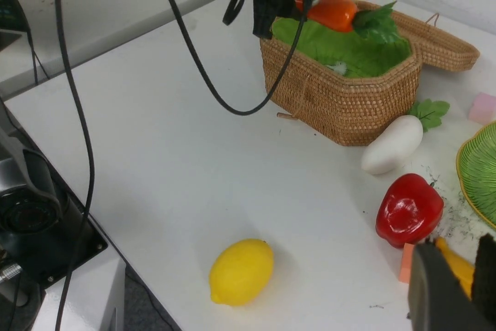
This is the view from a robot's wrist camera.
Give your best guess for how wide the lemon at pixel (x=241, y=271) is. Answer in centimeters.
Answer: Around 7.5 cm across.
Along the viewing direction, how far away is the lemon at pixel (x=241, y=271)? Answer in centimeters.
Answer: About 48.4 cm.
